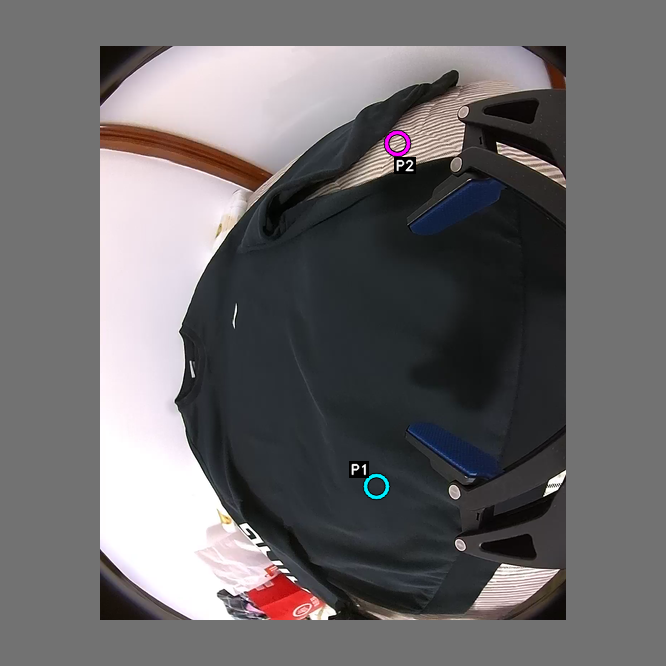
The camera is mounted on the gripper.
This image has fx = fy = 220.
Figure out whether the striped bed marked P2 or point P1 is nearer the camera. Point P1
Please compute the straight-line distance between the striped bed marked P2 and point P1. ~361 millimeters
